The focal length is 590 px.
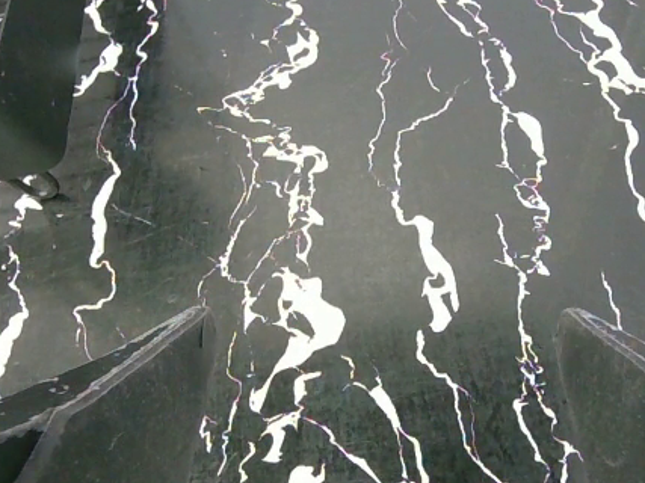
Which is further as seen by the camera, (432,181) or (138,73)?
(138,73)

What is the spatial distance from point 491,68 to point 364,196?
95mm

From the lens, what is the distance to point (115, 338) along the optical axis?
0.246m

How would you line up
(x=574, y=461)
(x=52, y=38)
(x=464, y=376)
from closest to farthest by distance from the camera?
(x=574, y=461) → (x=464, y=376) → (x=52, y=38)

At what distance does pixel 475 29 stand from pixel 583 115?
76mm

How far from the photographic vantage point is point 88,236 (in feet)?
0.898

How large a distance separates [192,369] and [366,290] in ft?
0.364

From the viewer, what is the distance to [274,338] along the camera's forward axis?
0.233 meters

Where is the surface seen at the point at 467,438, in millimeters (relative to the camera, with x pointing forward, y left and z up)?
(201, -51, -69)

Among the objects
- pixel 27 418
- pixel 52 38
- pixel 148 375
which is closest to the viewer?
pixel 27 418

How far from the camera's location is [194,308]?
0.478ft

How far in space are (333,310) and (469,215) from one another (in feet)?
0.229

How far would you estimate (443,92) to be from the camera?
0.281m

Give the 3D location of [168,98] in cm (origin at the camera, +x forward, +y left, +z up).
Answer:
(30.9, 7.7, 7.2)

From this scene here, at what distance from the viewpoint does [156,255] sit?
26.2 cm

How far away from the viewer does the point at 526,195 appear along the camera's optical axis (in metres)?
0.245

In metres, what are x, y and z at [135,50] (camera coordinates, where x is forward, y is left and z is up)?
(0.331, 0.100, 0.103)

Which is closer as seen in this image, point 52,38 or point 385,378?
point 385,378

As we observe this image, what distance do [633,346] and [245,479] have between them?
14.7 cm

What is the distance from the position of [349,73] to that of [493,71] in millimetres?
71

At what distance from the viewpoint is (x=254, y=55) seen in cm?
31.5

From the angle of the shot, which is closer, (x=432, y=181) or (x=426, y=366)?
(x=426, y=366)

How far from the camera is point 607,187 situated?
0.240 metres
